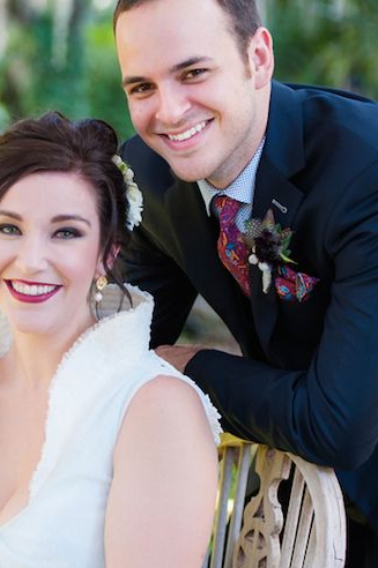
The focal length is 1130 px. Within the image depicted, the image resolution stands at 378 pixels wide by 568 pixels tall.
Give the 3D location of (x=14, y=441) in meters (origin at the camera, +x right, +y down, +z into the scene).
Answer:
(-0.32, 0.29, 2.06)

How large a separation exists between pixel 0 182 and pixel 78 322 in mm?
289

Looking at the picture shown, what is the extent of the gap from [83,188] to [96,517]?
0.59 metres

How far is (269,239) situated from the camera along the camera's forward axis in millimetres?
2232

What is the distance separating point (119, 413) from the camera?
1.88 m

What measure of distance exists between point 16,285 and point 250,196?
0.56 meters

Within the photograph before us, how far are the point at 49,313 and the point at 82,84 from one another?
16837mm

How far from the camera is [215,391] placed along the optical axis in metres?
2.17

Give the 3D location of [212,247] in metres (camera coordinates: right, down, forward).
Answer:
(0.05, -0.08, 2.43)

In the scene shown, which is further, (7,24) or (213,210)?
(7,24)

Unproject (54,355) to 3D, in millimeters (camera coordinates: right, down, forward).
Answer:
(-247, 131, 2079)

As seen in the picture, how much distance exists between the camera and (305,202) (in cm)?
218

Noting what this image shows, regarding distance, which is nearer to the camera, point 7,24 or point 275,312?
point 275,312

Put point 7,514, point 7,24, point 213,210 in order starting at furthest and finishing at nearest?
point 7,24, point 213,210, point 7,514

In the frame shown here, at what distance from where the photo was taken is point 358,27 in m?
11.6

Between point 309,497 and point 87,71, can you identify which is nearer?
point 309,497

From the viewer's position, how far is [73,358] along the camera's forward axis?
198 centimetres

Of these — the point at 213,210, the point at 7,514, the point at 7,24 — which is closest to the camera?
the point at 7,514

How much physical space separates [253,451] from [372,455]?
262mm

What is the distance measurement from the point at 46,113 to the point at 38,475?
669mm

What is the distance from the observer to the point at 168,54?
7.04 ft

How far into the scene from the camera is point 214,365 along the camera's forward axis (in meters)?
2.21

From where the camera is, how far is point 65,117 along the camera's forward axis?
7.02ft
